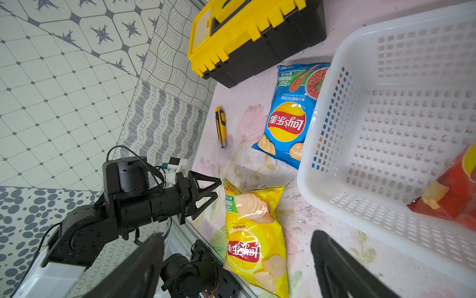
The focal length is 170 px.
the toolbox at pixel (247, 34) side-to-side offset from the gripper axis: right 22 millimeters
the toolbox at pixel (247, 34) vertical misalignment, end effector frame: up 129 millimeters
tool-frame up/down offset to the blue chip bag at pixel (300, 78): up 50 millimeters
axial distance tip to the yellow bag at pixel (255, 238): 168 millimeters
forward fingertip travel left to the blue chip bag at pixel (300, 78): 305 millimeters
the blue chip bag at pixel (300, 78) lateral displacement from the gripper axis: right 130 millimeters
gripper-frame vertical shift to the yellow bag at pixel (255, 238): down 228 millimeters
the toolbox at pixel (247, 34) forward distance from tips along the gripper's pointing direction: 380 millimeters
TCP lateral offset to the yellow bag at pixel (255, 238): right 39 millimeters
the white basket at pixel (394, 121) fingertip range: 344 millimeters
